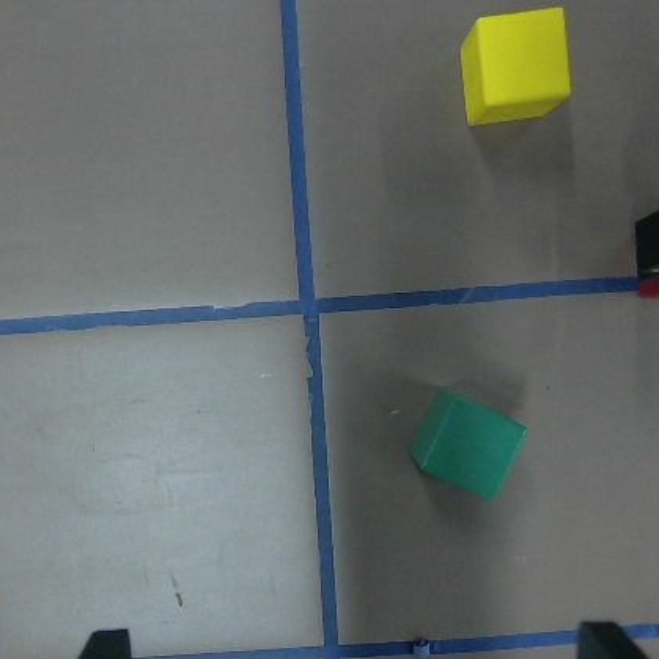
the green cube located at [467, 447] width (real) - 2 in.
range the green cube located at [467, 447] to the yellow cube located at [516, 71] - 9 in.
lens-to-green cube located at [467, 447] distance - 17 in.
